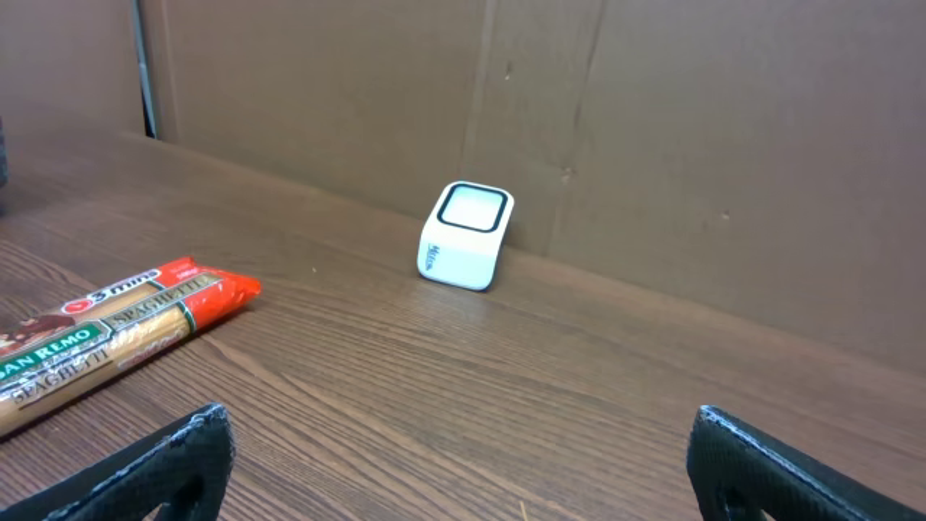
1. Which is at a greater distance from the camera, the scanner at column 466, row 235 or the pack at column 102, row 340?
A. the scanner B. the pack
A
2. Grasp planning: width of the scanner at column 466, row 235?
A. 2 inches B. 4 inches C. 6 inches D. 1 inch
B
